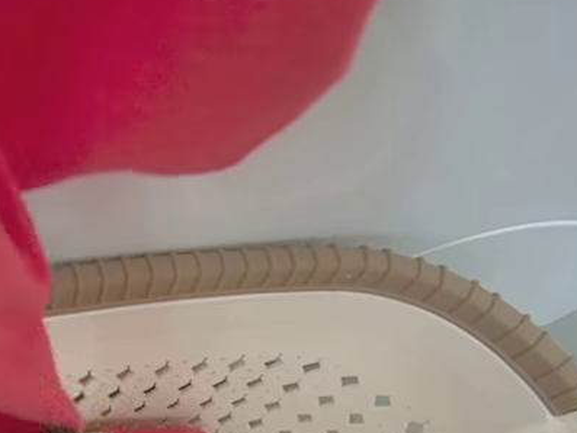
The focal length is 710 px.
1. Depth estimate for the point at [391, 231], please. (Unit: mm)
257 millimetres
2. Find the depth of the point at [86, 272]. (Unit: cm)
20.6 centimetres
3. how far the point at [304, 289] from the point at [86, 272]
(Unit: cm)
7.1 centimetres
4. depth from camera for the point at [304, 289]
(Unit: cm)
23.8 centimetres
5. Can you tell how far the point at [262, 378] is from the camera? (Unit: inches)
10.4 inches
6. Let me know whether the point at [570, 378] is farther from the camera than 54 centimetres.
No
